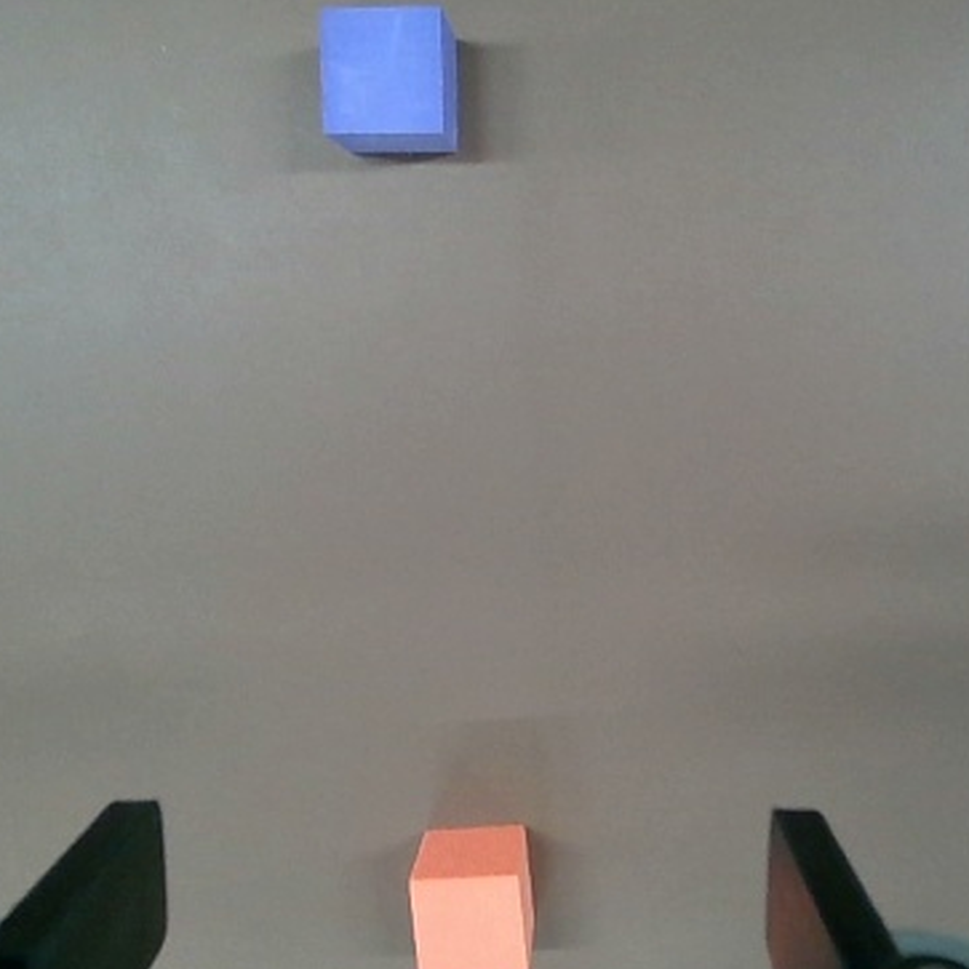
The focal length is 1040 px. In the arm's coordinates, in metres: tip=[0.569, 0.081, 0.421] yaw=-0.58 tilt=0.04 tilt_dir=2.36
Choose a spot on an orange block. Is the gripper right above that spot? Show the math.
Orange block: at (476, 903)
Going straight down, the gripper lands at: (550, 478)
Gap right in the image ≈ -0.040 m
Gap up in the image ≈ -0.228 m
Image right, in the arm's axes = (cos(yaw), sin(yaw)) = (cos(-0.58), sin(-0.58)) = (0.836, -0.548)
Image up, in the arm's axes = (-sin(yaw), cos(yaw)) = (0.548, 0.836)
Move = gap right × image right + gap up × image up = -0.040 × (0.836, -0.548) + (-0.228) × (0.548, 0.836) = (-0.158, -0.169) m
Goal = tip + move = (0.569, 0.081) + (-0.158, -0.169) = (0.411, -0.088) m
Length of the move = √((-0.158)² + (-0.169)²) = 0.231 m
Lined up (within 0.02 m)? 0.231 ≥ 0.02, so no
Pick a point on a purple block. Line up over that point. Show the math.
Purple block: at (393, 78)
Going straight down, the gripper lands at: (550, 478)
Gap right in the image ≈ -0.072 m
Gap up in the image ≈ 0.205 m
Image right, in the arm's axes = (cos(yaw), sin(yaw)) = (cos(-0.58), sin(-0.58)) = (0.836, -0.548)
Image up, in the arm's axes = (-sin(yaw), cos(yaw)) = (0.548, 0.836)
Move = gap right × image right + gap up × image up = -0.072 × (0.836, -0.548) + 0.205 × (0.548, 0.836) = (0.052, 0.211) m
Goal = tip + move = (0.569, 0.081) + (0.052, 0.211) = (0.621, 0.292) m
Length of the move = √(0.052² + 0.211²) = 0.217 m
Lined up already (within 0.02 m)? 0.217 ≥ 0.02, so no
